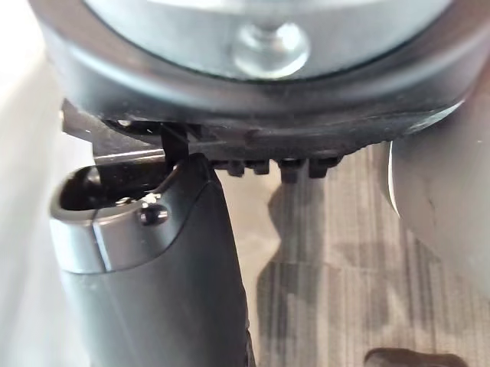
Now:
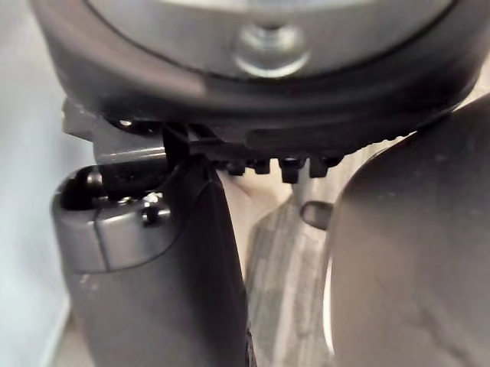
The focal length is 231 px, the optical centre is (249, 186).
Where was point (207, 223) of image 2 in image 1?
on the gripper
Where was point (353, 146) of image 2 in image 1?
on the gripper
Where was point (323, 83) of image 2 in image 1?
on the gripper
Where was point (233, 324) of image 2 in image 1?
on the gripper
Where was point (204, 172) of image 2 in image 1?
on the gripper
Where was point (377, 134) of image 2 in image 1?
on the gripper
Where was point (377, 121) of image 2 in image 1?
on the gripper
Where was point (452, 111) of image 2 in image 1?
on the gripper
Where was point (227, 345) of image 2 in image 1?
on the gripper
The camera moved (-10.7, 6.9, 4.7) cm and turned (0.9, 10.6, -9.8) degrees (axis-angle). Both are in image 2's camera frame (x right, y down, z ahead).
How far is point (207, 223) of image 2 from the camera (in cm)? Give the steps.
In image 1: it moves with the camera, so can't triangulate
Depth ≈ 6.3 cm
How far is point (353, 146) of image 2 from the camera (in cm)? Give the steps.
In image 1: it moves with the camera, so can't triangulate
Depth ≈ 7.3 cm
